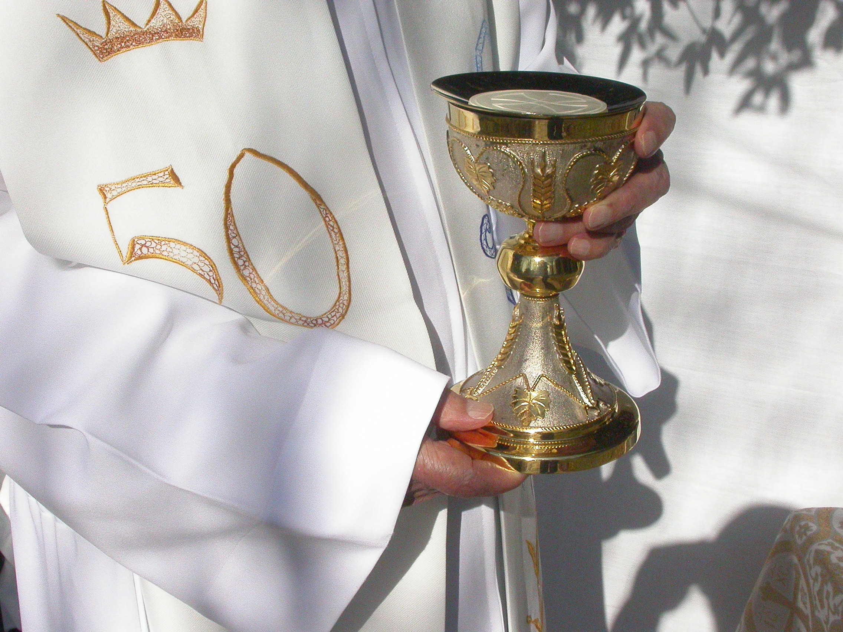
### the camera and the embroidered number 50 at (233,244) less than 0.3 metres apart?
No

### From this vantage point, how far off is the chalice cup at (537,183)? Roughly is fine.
The chalice cup at (537,183) sits 0.60 metres from the camera.

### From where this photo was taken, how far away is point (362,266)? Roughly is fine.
Measured from the camera, point (362,266) is 0.64 metres away.

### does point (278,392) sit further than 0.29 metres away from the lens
Yes

